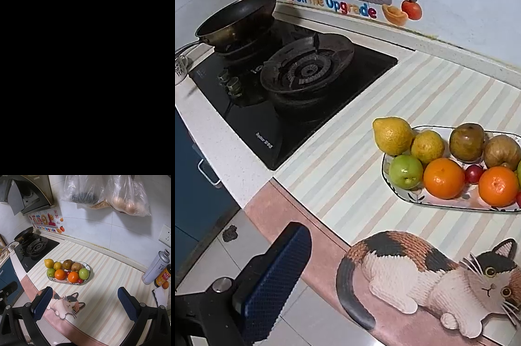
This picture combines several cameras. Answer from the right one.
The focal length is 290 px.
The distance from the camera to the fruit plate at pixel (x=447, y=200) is 42.8 cm.
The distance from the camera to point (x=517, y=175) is 37.7 cm.
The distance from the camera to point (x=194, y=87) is 86.5 cm.
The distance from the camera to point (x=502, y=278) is 35.2 cm.
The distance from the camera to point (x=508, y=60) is 50.7 cm.
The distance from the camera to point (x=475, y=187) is 43.4 cm.
